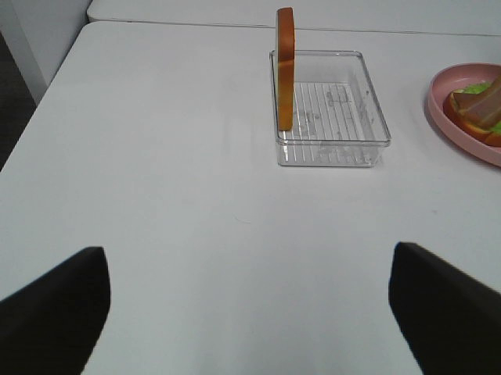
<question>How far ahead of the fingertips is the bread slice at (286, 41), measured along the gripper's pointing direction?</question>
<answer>Roughly 14.3in.</answer>
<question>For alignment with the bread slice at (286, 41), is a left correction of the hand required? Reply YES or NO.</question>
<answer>NO.</answer>
